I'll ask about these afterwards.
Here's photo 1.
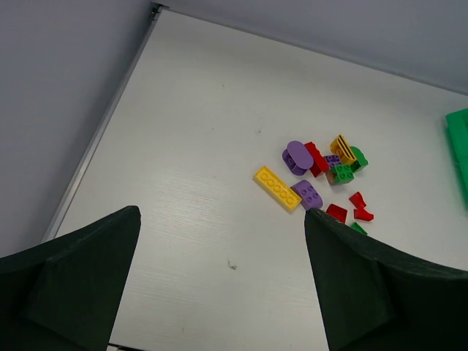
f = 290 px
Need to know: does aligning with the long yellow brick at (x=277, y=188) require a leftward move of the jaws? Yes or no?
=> no
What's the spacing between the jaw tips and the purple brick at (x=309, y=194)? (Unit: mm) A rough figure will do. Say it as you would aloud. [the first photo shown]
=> three hundred ninety-six millimetres
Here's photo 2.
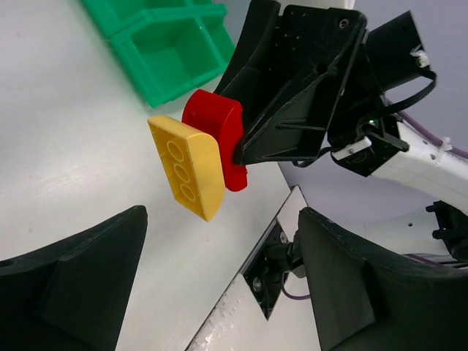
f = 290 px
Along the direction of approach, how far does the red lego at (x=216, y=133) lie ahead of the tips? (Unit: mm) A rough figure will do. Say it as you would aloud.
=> thirty-two millimetres
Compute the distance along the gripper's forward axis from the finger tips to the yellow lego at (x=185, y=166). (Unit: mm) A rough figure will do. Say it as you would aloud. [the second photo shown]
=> eighteen millimetres
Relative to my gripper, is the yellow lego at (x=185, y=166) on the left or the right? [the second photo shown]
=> left
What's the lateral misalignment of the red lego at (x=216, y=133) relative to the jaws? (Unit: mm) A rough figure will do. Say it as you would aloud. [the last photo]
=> left: two millimetres
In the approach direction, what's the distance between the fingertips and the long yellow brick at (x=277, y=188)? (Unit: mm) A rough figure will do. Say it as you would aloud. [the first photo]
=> two hundred thirty-nine millimetres
